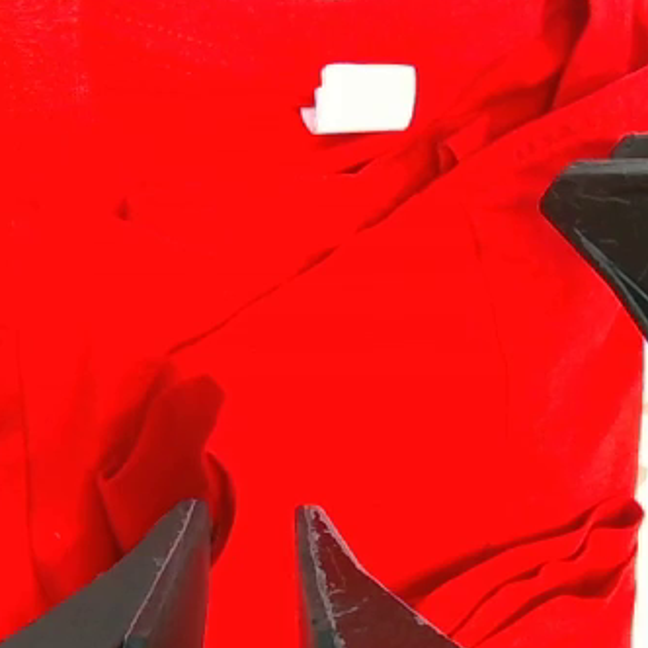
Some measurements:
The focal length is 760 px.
**Question:** gripper pushed 2 cm where it points... still short of the red cloth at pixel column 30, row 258? Answer yes or no.
**Answer:** Yes

**Question:** State the lateral offset of the red cloth with respect to the gripper tips.
**Answer:** Left: 4.9 cm

